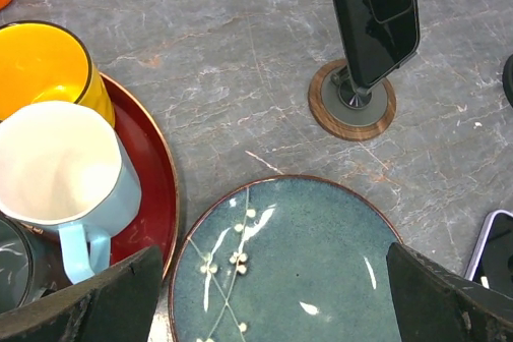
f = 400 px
**Left or right: in which direction does the pale blue mug at (60, 173) need to move to be horizontally centred, with the camera kept still?**
Right

**Getting the plate at (285, 331) to the yellow mug at (27, 61) means moving it which way on screen, right or left?**
Left

**The pale blue mug at (60, 173) stays where it is. Does the plate at (285, 331) need to move up or down in the image to get there?**
Up

**Can you tell me if the pale blue mug at (60, 173) is too wide for a gripper that opens to 0.04 m?**
Yes

**in the picture, is the yellow mug at (27, 61) down or up relative to the plate at (285, 331)?**
Up

